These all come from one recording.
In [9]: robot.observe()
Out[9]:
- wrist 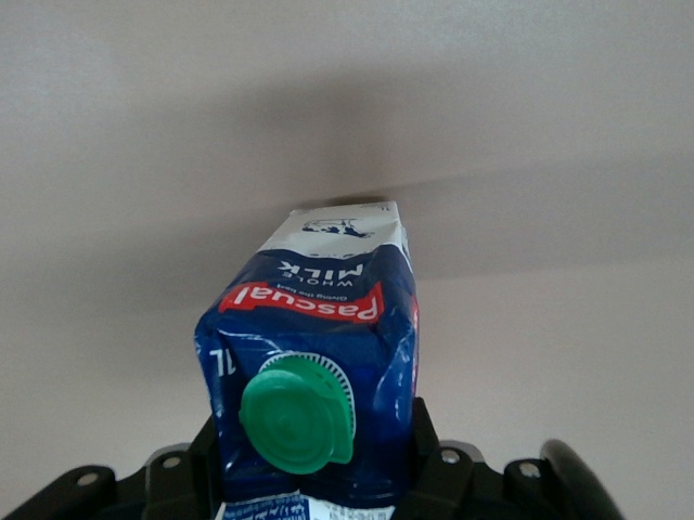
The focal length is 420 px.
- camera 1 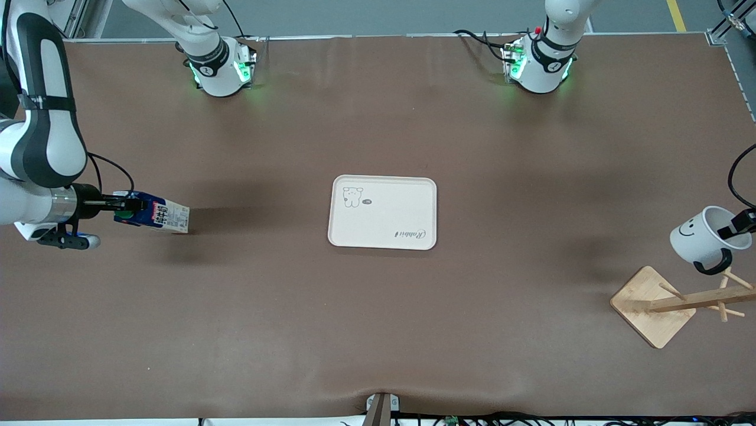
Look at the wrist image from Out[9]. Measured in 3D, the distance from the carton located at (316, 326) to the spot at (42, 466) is 59.3 centimetres.
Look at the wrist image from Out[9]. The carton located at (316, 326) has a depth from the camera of 11.9 centimetres.
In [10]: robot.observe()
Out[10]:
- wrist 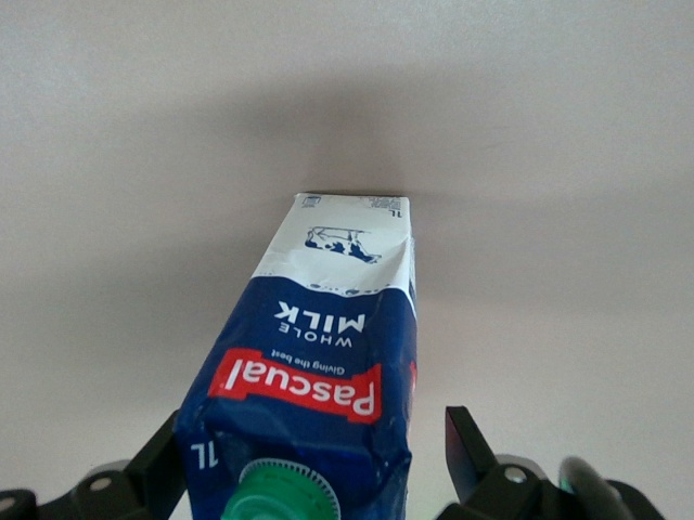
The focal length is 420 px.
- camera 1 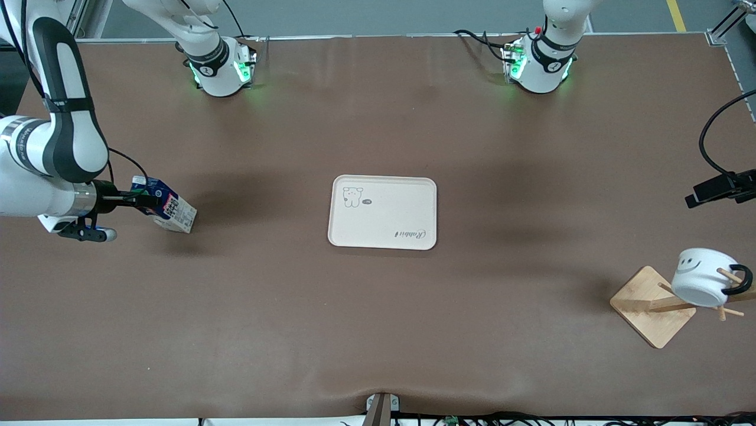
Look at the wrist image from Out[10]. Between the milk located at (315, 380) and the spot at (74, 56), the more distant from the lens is the spot at (74, 56).
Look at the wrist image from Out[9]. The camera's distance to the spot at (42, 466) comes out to 51.6 centimetres.
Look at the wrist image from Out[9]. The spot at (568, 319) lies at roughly 34.1 centimetres from the camera.
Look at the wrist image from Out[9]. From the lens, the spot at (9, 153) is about 32.5 centimetres away.
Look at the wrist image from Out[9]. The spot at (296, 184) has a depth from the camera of 31.3 centimetres.
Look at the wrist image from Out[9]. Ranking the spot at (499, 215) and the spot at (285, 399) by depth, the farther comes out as the spot at (499, 215).
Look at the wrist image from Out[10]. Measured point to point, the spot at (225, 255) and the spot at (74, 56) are 15.2 centimetres apart.
